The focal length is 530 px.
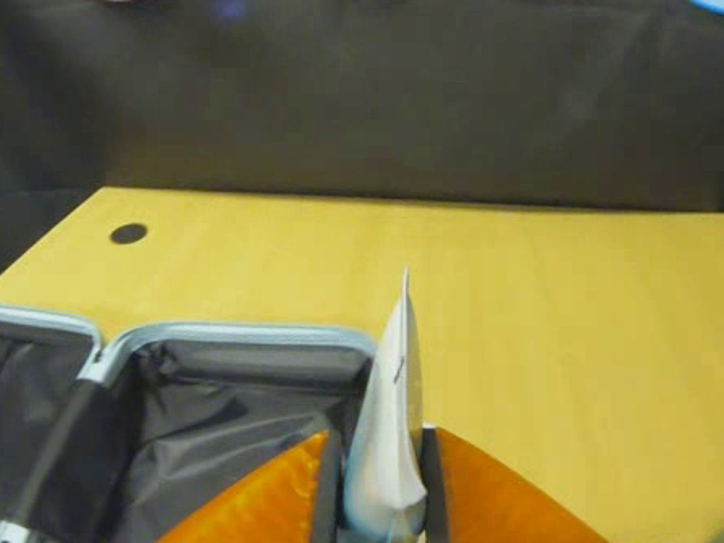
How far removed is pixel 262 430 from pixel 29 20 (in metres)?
0.709

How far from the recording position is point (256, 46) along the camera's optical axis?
56.8 cm

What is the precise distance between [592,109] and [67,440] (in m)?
0.668

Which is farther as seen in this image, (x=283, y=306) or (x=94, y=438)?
(x=283, y=306)

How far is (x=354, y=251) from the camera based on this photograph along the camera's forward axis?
2.003 ft

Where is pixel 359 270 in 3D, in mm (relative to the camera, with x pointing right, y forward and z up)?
(-3, 579, 1)

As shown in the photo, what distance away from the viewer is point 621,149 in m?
0.604

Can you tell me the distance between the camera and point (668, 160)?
60.6 centimetres

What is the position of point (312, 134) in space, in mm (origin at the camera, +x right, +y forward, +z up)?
(-66, 647, 200)

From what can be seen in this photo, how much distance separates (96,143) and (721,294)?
2.940 feet

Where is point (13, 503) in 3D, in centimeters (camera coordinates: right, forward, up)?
(-21.4, 23.3, -16.8)

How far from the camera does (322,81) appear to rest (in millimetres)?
594

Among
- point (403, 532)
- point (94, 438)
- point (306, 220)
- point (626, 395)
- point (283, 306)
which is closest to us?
point (403, 532)

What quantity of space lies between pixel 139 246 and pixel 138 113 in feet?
0.721

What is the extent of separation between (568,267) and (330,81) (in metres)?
0.383

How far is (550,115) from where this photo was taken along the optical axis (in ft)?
1.925

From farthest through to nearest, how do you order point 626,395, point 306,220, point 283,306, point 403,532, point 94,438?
point 306,220 → point 283,306 → point 626,395 → point 94,438 → point 403,532

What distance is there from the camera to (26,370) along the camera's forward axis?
38.8 centimetres

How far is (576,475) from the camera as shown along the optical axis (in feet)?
1.134

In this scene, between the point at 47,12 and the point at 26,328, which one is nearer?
the point at 26,328

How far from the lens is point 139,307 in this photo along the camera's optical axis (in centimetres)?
52.3

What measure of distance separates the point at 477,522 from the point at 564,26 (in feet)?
1.973
